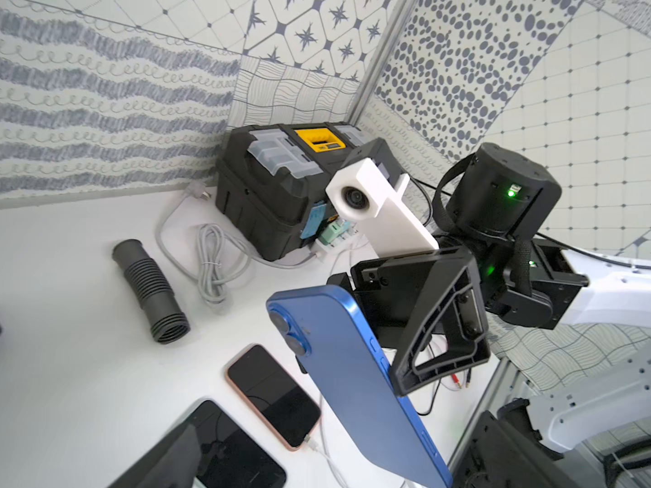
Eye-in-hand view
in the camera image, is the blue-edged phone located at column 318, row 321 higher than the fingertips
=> yes
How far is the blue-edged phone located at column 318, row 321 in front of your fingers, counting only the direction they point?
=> 6.7 centimeters
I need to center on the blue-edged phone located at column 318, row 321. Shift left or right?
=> left
